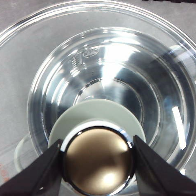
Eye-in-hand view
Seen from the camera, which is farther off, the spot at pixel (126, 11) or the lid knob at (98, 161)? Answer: The spot at pixel (126, 11) is the more distant one.
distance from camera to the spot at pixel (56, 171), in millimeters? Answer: Close to 90 millimeters.
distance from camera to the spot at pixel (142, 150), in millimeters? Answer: 89 millimeters, roughly.
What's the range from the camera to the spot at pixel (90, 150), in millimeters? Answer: Maybe 99 millimeters.
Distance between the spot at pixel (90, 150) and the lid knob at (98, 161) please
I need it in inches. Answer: It's about 0.3 inches.
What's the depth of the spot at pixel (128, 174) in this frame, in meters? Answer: Its depth is about 0.079 meters.
